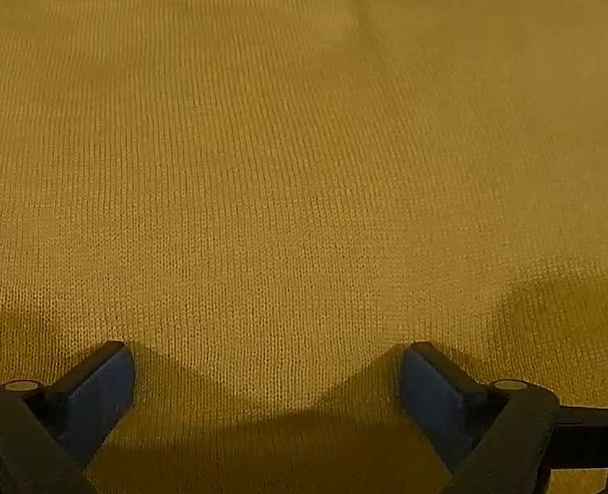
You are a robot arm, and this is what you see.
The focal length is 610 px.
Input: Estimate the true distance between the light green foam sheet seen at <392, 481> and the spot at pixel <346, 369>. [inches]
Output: I don't see any light green foam sheet in this image.
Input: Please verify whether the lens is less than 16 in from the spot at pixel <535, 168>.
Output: yes
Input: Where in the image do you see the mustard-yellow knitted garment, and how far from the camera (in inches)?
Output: <245, 180>, 6.6 in
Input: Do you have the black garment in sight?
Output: no
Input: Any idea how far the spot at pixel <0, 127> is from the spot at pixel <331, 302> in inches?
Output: approximately 4.5 in
